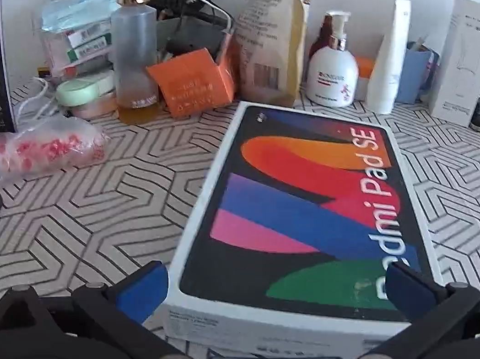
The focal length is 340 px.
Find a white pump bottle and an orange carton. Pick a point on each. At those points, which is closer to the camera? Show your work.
White pump bottle: pixel (334, 69), depth ≈ 46.5 cm
Orange carton: pixel (194, 87), depth ≈ 39.7 cm
Compare the depths: 39.7 < 46.5
Closer: orange carton
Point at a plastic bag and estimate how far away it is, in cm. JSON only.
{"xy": [9, 158], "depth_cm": 27.0}
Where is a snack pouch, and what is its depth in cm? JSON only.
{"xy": [274, 26], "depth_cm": 38.1}
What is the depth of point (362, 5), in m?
0.522
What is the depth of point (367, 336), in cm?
16.9
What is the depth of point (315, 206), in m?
0.249
